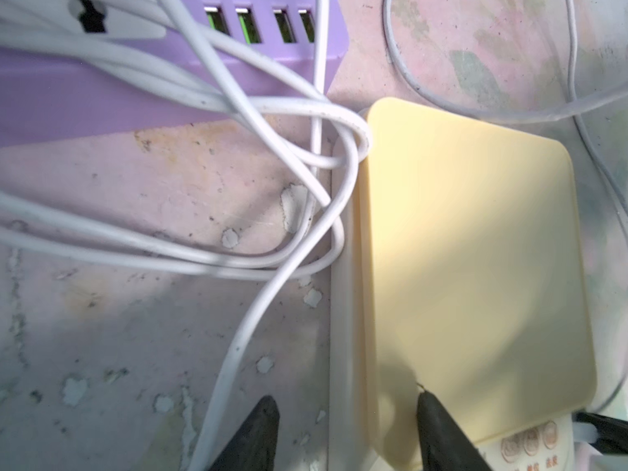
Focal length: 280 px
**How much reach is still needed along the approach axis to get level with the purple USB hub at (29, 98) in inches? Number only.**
0.7

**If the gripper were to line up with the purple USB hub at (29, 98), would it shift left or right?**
left

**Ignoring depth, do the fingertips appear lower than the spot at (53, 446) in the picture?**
no

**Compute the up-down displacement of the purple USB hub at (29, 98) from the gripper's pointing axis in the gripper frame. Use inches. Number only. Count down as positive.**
-3.4

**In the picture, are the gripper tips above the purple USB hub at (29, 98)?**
no

